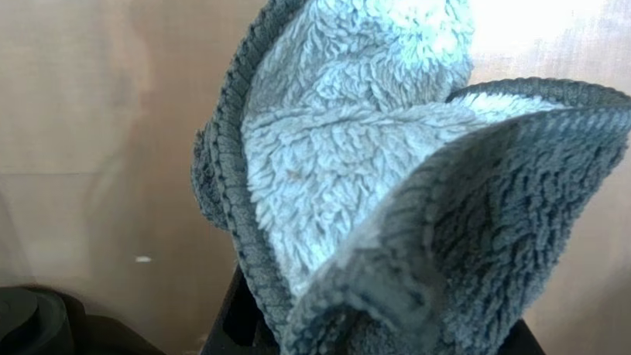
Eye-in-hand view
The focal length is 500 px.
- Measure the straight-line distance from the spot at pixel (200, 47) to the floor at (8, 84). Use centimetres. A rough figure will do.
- 19 centimetres
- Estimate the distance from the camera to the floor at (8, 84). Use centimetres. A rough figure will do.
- 47 centimetres
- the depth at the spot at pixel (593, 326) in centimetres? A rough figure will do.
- 52 centimetres
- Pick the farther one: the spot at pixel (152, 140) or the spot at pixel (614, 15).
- The spot at pixel (152, 140)
